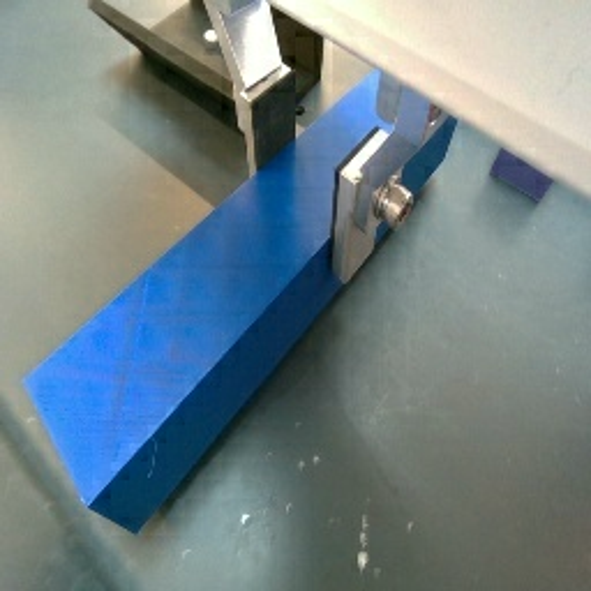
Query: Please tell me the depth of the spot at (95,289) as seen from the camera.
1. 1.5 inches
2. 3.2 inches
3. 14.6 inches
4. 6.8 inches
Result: 4
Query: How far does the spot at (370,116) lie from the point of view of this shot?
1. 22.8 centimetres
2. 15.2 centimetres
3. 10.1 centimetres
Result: 2
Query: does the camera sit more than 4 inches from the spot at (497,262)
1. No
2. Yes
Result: 2
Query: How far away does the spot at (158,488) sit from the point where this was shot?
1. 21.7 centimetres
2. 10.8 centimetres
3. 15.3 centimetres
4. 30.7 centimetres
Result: 2
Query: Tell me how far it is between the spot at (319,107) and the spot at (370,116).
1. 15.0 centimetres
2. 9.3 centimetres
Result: 2
